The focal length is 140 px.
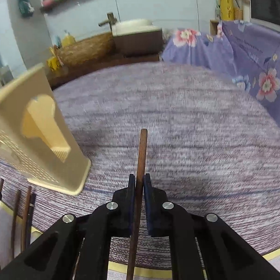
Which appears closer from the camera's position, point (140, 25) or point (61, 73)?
point (140, 25)

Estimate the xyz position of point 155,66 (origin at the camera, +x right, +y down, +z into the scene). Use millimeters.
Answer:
(50, -244, 429)

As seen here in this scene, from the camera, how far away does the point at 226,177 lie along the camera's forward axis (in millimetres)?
154

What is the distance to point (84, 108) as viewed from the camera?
0.317 meters

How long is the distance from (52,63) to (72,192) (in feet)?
3.451

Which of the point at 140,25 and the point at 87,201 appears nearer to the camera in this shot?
the point at 87,201

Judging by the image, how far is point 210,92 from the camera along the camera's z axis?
11.10 inches

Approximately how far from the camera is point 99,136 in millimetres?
244

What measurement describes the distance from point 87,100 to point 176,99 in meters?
0.224

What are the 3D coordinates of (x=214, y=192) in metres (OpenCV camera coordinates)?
(0.089, 0.063, 0.145)

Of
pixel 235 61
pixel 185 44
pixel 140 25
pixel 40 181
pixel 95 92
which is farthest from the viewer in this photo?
pixel 235 61

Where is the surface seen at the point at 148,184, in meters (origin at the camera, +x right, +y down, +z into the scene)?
(0.006, 0.032, 0.100)

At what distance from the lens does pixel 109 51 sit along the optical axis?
0.669 metres

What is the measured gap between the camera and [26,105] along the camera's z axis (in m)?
0.089

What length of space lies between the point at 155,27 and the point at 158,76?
1.122 ft

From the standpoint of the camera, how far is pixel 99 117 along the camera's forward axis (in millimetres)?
283

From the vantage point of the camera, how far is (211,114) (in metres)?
0.238

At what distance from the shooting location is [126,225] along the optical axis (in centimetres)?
6.1

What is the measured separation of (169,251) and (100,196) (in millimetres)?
107

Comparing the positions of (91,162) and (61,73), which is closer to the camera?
(91,162)

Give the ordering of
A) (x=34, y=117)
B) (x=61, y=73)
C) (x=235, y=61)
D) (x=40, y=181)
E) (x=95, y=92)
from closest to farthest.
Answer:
(x=34, y=117) → (x=40, y=181) → (x=95, y=92) → (x=235, y=61) → (x=61, y=73)

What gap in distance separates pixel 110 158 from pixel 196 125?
0.486 feet

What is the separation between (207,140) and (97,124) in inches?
7.74
